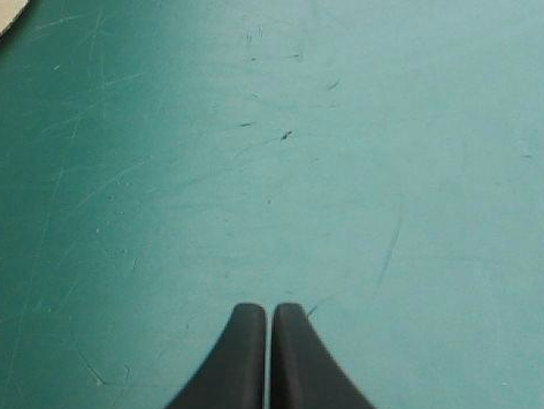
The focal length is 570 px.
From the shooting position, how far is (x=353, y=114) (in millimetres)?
245

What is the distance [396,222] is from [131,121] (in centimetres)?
11.8

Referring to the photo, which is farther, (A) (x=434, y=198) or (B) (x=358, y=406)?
(A) (x=434, y=198)

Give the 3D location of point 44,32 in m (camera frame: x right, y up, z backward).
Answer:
(-0.104, 0.078, -0.257)

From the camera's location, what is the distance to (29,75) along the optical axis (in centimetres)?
24.9

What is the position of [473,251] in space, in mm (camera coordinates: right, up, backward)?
(78, -18, -224)

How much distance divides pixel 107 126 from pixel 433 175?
138 millimetres

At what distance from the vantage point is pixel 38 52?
253 millimetres

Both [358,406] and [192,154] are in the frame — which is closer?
[358,406]

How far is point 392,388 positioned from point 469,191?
0.084 metres

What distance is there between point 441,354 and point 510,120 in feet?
0.341

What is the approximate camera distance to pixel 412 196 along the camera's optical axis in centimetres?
23.2

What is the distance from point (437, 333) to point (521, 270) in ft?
0.138

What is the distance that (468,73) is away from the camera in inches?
9.93

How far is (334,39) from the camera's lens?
0.846ft

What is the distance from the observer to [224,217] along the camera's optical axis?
22.7 centimetres

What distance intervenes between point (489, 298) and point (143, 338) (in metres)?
0.130

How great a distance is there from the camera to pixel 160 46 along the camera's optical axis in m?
0.255

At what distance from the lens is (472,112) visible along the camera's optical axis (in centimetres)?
24.5

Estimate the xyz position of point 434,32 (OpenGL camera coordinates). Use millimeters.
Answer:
(74, 78, -260)
